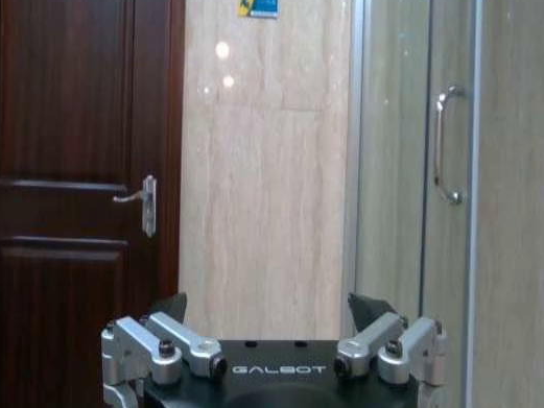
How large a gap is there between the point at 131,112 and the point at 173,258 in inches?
15.57

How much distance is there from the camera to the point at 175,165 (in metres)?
0.997

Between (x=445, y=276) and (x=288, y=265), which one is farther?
(x=288, y=265)

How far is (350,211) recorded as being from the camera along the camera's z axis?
1.046 m

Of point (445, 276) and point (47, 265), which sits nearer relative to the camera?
point (445, 276)

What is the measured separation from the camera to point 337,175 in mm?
1075

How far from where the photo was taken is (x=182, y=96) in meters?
0.997

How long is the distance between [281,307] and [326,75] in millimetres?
560

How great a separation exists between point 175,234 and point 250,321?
305mm

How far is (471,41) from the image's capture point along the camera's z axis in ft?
2.039

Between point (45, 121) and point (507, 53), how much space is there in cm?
142.2

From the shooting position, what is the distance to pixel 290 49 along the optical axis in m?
1.051

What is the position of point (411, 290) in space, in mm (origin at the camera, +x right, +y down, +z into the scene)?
(290, 134, 727)

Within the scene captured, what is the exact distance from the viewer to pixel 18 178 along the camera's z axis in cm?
105.0

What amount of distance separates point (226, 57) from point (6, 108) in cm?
72.3

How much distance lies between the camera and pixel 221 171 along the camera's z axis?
1.034 meters

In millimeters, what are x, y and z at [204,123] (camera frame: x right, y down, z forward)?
(-207, -186, 1025)

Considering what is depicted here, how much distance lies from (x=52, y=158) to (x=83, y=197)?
0.137 metres

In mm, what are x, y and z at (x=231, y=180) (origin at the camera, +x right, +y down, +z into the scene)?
(-124, -57, 1038)

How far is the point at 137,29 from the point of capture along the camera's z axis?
3.530 ft
